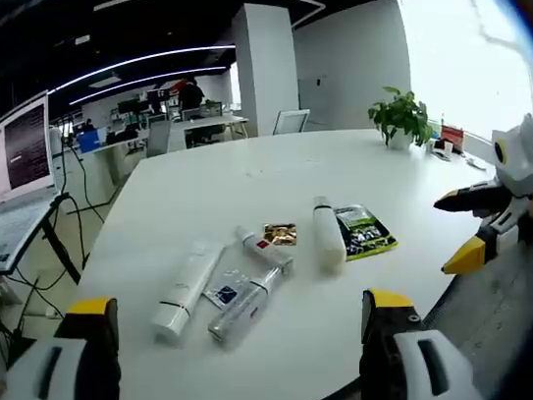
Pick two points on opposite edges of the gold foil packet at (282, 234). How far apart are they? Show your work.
Physical size ≈ 6.0 cm
Endpoints: (263, 234), (295, 234)
Size in pixels = 295 - 263 = 32 px
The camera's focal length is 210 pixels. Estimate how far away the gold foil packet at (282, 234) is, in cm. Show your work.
Depth = focal length * physical size / size in pixels = 210 * 6.0 / 32 = 39.4 cm
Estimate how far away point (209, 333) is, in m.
0.21
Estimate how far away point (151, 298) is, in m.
0.26
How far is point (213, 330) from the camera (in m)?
0.19
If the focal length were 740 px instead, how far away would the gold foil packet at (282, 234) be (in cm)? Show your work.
Depth = focal length * physical size / size in pixels = 740 * 6.0 / 32 = 138.8 cm
